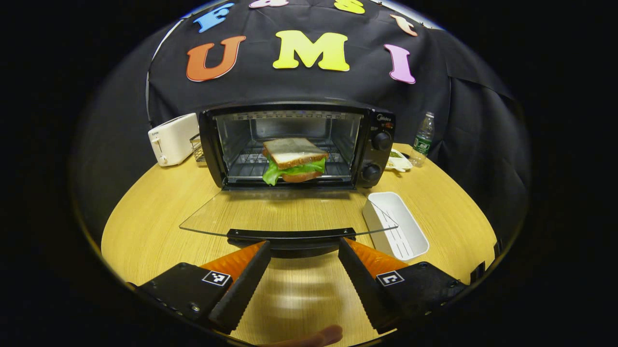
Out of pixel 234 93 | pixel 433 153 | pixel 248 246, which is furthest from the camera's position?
pixel 433 153

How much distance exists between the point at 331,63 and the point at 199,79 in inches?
23.60

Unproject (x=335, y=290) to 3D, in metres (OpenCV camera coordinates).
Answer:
(0.036, 0.162, 0.141)

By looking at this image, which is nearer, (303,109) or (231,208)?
(303,109)

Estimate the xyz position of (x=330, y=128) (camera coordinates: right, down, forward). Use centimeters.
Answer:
(6.6, -15.4, 41.2)

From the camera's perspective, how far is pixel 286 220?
0.797 feet

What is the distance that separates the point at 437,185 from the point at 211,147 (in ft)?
1.801

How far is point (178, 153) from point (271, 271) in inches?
18.45

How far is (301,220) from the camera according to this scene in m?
0.243

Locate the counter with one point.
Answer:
[145,217]

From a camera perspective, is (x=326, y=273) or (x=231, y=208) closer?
(x=326, y=273)

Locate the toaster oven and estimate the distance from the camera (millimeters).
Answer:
(297, 144), 299 millimeters

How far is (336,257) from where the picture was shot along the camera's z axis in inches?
7.27

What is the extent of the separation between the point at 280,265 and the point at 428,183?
411mm

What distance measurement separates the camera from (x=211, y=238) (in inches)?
7.68

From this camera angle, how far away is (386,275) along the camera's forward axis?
64 mm

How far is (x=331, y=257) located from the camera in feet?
0.608

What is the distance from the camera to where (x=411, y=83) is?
496 mm

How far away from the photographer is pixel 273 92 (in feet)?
1.753
